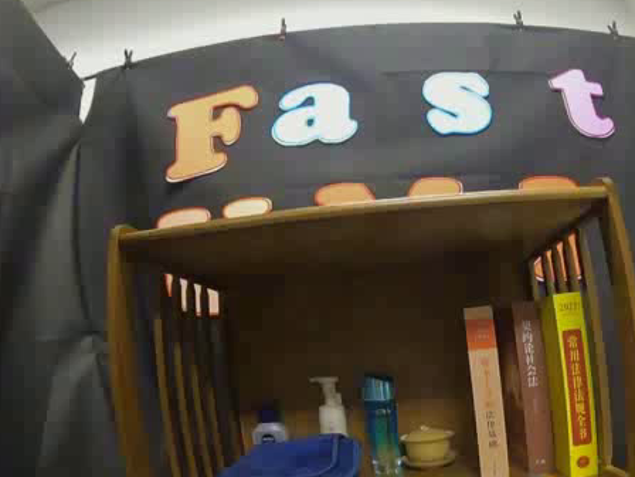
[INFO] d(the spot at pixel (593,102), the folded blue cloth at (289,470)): 159.8 cm.
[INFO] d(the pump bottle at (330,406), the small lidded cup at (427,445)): 18.6 cm.
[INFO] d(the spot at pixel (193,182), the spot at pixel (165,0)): 147.1 cm.
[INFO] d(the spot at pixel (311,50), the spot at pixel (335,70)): 17.1 cm.
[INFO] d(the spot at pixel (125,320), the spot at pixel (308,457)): 32.4 cm.
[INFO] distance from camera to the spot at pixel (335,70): 153.8 cm.
